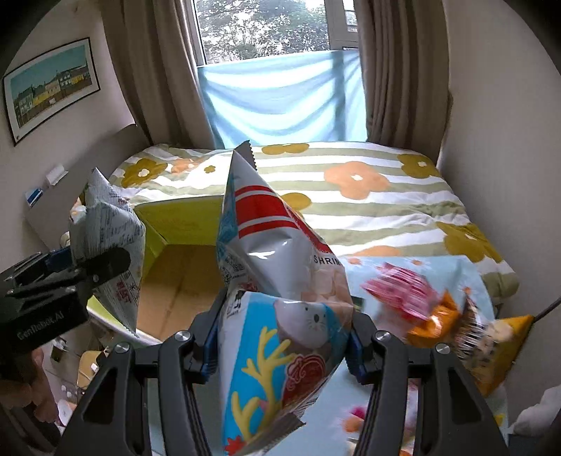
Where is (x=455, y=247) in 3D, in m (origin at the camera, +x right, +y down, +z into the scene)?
(0.543, 0.024, 0.506)

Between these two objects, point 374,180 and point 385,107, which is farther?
point 385,107

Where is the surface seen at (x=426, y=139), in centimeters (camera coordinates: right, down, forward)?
(93.4, -63.7, 102.9)

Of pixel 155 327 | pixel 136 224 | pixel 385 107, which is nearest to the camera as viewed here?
pixel 136 224

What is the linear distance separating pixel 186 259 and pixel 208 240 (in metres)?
0.06

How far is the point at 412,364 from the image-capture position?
0.203 feet

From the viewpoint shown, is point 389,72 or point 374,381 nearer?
point 374,381

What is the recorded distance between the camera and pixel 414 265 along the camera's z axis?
14.26 inches

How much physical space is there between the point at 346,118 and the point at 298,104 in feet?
1.13

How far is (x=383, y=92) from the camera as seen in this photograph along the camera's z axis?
932mm

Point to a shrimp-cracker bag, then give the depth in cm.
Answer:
(276, 298), 7.5 cm

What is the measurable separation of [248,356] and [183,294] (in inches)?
14.15

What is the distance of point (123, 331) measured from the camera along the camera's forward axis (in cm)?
20.7

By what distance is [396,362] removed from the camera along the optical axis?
0.194ft

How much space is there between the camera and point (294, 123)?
4.458 ft

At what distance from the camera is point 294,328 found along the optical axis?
7.1cm

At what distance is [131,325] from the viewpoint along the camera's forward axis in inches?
4.95

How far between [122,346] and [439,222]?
865mm
